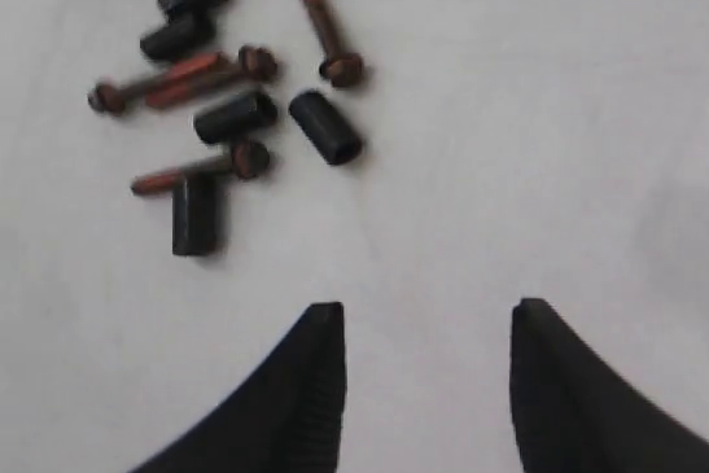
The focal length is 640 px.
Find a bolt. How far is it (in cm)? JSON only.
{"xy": [322, 22], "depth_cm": 28.9}
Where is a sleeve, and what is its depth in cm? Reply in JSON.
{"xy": [325, 126], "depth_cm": 26.8}
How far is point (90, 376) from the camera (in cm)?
29.5
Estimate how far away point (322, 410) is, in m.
0.099
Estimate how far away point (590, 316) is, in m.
0.225
